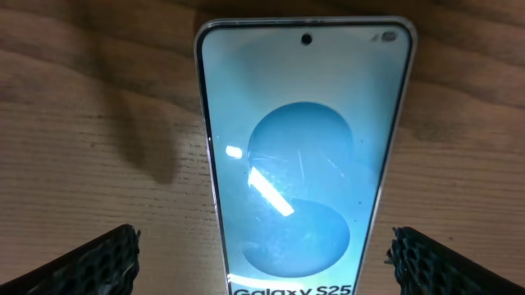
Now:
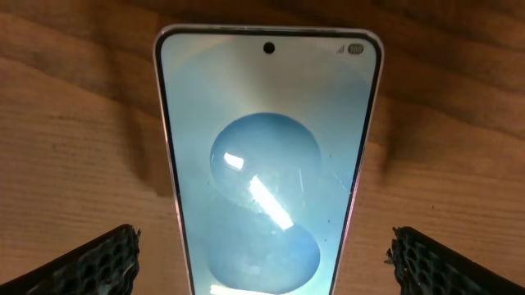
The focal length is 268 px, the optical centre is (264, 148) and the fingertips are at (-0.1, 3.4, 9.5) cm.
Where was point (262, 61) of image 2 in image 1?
[300, 53]
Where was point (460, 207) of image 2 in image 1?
[480, 183]
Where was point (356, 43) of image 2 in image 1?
[390, 30]
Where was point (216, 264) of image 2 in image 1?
[251, 250]
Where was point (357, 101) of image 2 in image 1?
[388, 86]
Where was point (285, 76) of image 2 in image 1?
[322, 66]
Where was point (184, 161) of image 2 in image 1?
[222, 152]
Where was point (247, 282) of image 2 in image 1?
[279, 266]
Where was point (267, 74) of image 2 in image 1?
[304, 65]
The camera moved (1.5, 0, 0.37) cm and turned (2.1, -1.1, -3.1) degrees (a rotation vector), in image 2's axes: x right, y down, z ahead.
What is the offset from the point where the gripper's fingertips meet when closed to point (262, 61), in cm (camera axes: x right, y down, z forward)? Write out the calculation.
Match in image 1: (300, 53)
Lens distortion: small
Corrected for the turn = (300, 53) rotated by (-2.1, 1.1, 3.1) degrees = (310, 66)
Disparity in x = 310 − 262 = 48 px
Pixels from centre = 310 − 264 = 46 px
Depth = (focal length × move right − pixels from centre × move ahead) ÷ disparity = (268 × 1.5 − 46 × 0.37) ÷ 48 = (402 − 17.02) ÷ 48 = 384.98 ÷ 48 = 8.0 cm
Right of the camera = (x − centre x) × depth ÷ focal length = (262 − 264) × 8.0 ÷ 268 = -0.1 cm
Down from the camera = (y − centre y) × depth ÷ focal length = (61 − 148) × 8.0 ÷ 268 = -2.6 cm
From the fingertips = (right, down, depth) − fingertips = (-0.1, -2.6, 8.0) − (-0.1, 3.4, 9.5) = (0.0, -6.0, -1.5) cm
Between the fingers? no
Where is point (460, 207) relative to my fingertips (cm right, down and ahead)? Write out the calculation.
Match in image 1: (480, 183)
Lens distortion: small
Corrected for the turn = (480, 183) rotated by (-2.1, 1.1, 3.1) degrees = (487, 206)
Disparity in x = 487 − 460 = 27 px
Pixels from centre = 487 − 264 = 223 px
Depth = (focal length × move right − pixels from centre × move ahead) ÷ disparity = (268 × 1.5 − 223 × 0.37) ÷ 27 = (402 − 82.51) ÷ 27 = 319.49 ÷ 27 = 11.8 cm
Right of the camera = (x − centre x) × depth ÷ focal length = (460 − 264) × 11.8 ÷ 268 = 8.6 cm
Down from the camera = (y − centre y) × depth ÷ focal length = (207 − 148) × 11.8 ÷ 268 = 2.6 cm
From the fingertips = (right, down, depth) − fingertips = (8.6, 2.6, 11.8) − (-0.1, 3.4, 9.5) = (8.7, -0.8, 2.3) cm
Between the fingers? no
